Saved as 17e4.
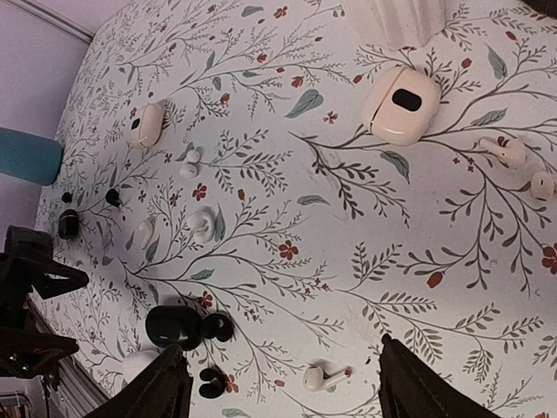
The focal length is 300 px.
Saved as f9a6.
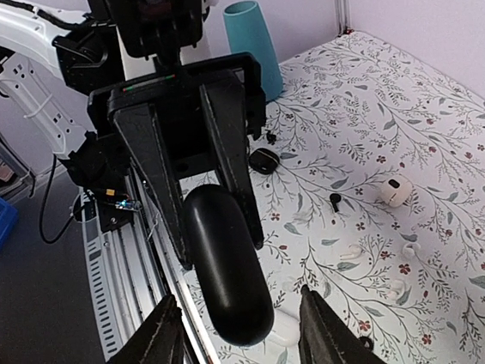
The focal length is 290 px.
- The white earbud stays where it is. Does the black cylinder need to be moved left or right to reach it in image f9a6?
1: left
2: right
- 2
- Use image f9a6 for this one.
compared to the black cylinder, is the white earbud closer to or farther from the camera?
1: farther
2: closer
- 1
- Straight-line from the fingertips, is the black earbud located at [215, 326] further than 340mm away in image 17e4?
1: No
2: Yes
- 1
